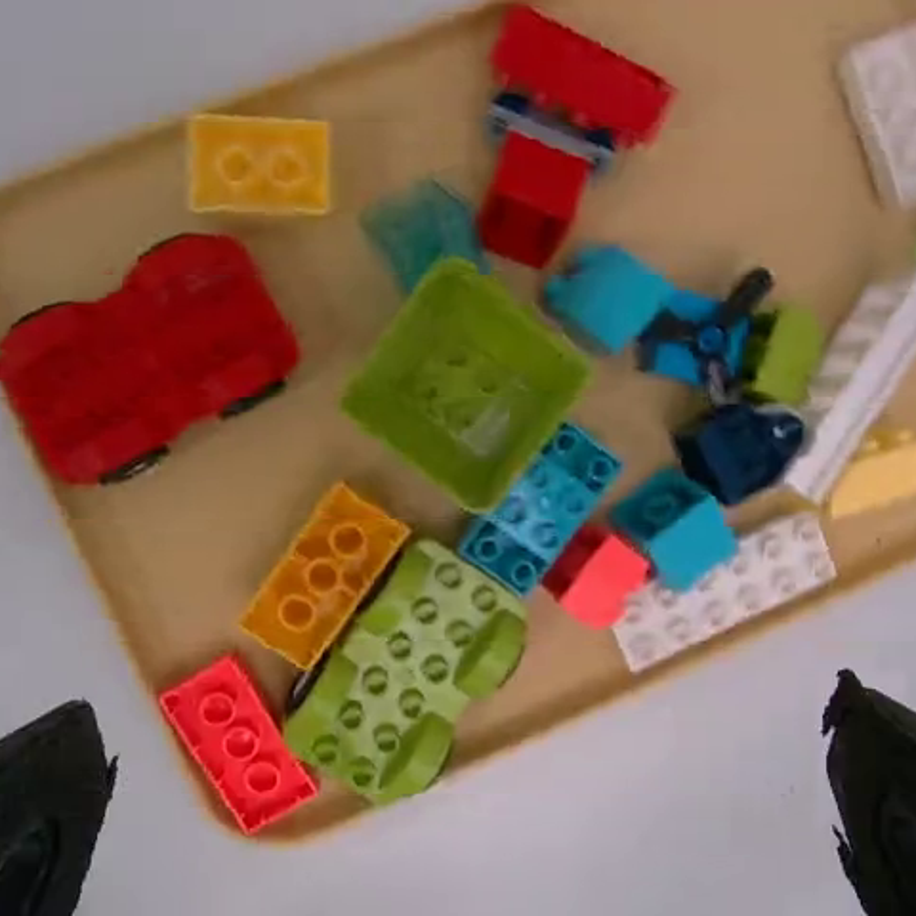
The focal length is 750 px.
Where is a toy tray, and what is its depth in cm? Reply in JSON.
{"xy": [184, 554], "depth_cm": 28.6}
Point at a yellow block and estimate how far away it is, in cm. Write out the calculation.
Pixel: (260, 166)
Endpoints: (190, 163), (329, 169)
Size in pixels = sqrt((329 - 190)^2 + (169 - 163)^2) = 139 px
Physical size ≈ 4.8 cm
Distance from the camera = focal length * physical size / size in pixels = 750 * 4.8 / 139 = 25.9 cm
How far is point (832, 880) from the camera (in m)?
0.333
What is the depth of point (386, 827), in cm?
30.6
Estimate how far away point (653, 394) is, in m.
0.300
